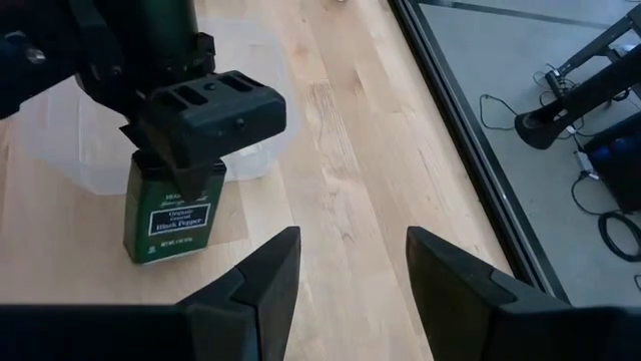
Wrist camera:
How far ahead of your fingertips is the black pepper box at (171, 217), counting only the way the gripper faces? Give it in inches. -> Something like 4.4 inches.
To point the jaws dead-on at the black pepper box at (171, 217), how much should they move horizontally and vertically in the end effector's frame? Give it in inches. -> Move 4.7 inches to the left and 2.0 inches down.
